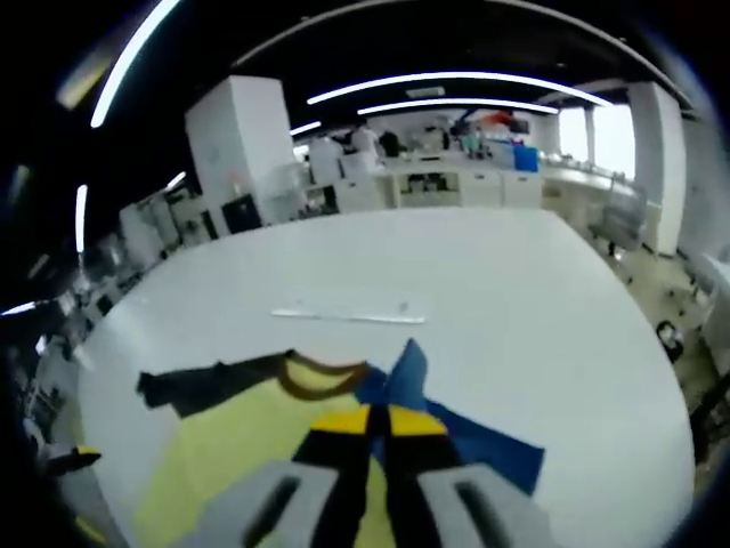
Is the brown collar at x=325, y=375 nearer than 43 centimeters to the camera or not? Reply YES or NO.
YES.
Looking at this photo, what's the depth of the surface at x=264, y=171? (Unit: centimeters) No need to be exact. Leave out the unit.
240
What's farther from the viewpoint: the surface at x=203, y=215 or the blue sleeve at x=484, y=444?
surface at x=203, y=215
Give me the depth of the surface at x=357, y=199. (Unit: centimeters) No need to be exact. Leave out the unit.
219
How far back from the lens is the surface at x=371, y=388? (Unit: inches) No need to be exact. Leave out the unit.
10
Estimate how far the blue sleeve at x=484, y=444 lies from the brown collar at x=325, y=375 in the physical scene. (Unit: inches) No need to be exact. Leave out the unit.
8
